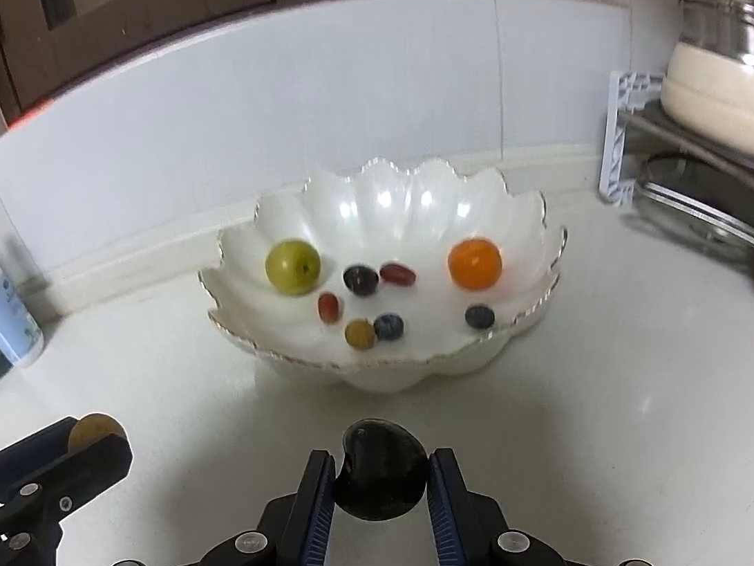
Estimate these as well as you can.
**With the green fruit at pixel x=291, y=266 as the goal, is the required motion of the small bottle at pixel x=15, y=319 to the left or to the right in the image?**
right

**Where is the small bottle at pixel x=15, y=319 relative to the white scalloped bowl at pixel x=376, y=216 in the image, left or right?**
left

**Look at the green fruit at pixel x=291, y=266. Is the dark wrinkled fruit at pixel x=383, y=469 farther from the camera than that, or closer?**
closer

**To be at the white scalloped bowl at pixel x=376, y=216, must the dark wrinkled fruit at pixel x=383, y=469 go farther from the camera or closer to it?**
farther

